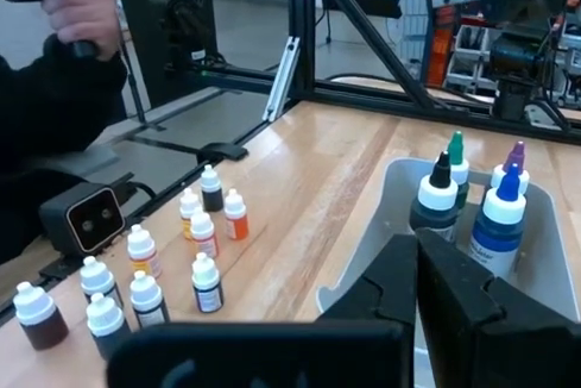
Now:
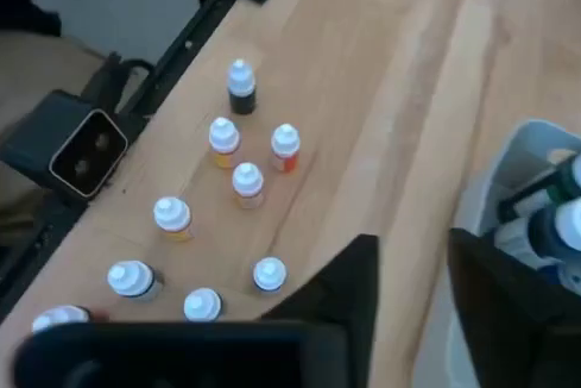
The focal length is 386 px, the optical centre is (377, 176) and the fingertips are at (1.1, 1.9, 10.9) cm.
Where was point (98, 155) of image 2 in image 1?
[101, 221]
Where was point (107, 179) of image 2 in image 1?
[103, 246]
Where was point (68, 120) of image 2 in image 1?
[88, 191]
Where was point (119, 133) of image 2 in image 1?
[119, 212]
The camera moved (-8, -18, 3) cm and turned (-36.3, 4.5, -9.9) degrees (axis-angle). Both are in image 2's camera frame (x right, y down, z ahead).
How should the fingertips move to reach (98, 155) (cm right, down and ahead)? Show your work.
Match in image 1: (101, 221)
Lens distortion: small
Corrected for the turn = (101, 221) rotated by (36.3, -4.5, 9.9) degrees = (9, -120)
Shift in y = -120 - 155 = -275 px
Pixels from centre = -120 - 176 = -296 px
Depth = (focal length × move down - pixels from centre × move ahead) / shift = (386 × (-18) - (-296) × 3) / (-275) = (-6948 - (-888)) / (-275) = -6060 / (-275) = 22.0 cm
Right of the camera ≈ -16.1 cm
Down from the camera ≈ -1.2 cm
Offset = (right, down, depth) - fingertips = (-16.1, -1.2, 22.0) - (1.1, 1.9, 10.9) = (-17.2, -3.1, 11.1) cm
Would closing now pinch that exact spot? no
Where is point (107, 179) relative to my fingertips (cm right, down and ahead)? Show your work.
Match in image 1: (103, 246)
Lens distortion: small
Corrected for the turn = (103, 246) rotated by (36.3, -4.5, 9.9) degrees = (23, -82)
Shift in y = -82 - 179 = -261 px
Pixels from centre = -82 - 176 = -258 px
Depth = (focal length × move down - pixels from centre × move ahead) / shift = (386 × (-18) - (-258) × 3) / (-261) = (-6948 - (-774)) / (-261) = -6174 / (-261) = 23.7 cm
Right of the camera ≈ -16.8 cm
Down from the camera ≈ 0.1 cm
Offset = (right, down, depth) - fingertips = (-16.8, 0.1, 23.7) - (1.1, 1.9, 10.9) = (-17.9, -1.8, 12.8) cm
Would closing now pinch that exact spot? no
